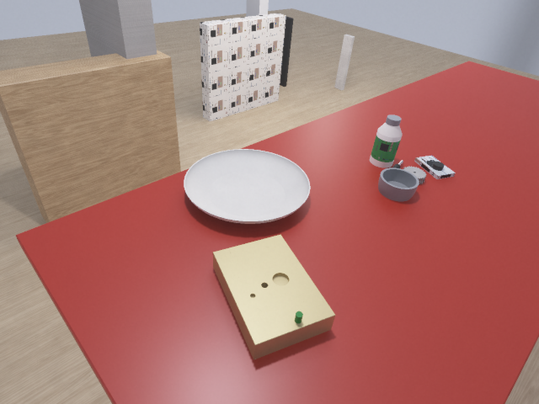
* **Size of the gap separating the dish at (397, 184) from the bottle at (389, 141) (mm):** 52 millimeters
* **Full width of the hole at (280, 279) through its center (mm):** 24 millimeters
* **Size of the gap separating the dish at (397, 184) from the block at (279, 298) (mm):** 271 millimeters
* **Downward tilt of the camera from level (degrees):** 38°
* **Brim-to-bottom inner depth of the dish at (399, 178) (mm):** 28 millimeters
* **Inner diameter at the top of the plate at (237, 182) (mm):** 235 millimeters
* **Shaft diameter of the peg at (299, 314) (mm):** 9 millimeters
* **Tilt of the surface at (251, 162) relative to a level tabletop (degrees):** 26°
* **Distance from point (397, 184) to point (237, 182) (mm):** 337 millimeters
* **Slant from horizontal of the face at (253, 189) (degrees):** 0°
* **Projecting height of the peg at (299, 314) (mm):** 13 millimeters
